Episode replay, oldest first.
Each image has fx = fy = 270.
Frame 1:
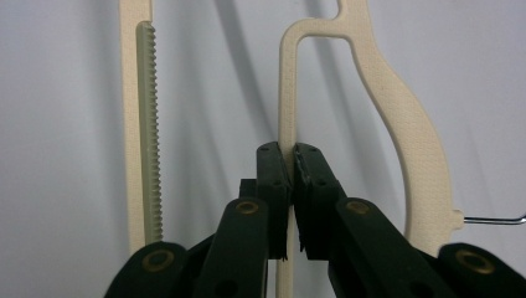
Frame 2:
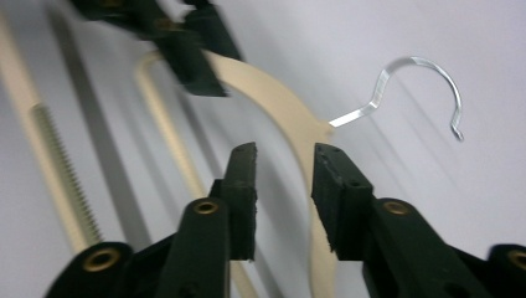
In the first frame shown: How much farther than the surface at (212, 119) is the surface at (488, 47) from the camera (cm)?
5.8 centimeters
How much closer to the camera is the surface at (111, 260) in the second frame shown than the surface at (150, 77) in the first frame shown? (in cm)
2.6 centimeters
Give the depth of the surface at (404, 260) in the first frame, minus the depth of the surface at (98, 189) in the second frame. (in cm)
-11.0 centimeters
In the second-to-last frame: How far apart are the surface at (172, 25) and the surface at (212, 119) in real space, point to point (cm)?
5.6 centimeters
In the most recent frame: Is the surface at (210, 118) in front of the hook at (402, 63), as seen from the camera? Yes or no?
yes
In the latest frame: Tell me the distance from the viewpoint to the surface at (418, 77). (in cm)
21.0 centimeters
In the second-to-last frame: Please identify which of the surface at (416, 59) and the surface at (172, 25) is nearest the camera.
the surface at (172, 25)
